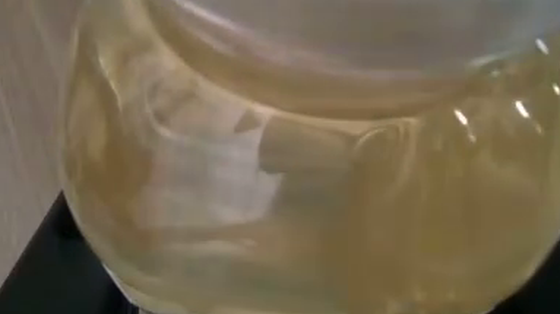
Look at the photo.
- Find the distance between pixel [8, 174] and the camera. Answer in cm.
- Roughly 34.7 cm from the viewpoint.
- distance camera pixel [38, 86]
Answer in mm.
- Roughly 382 mm from the viewpoint.
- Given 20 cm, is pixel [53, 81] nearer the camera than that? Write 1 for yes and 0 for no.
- 0
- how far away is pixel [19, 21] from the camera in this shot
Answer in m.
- Roughly 0.380 m.
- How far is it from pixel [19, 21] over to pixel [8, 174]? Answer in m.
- Around 0.135 m.
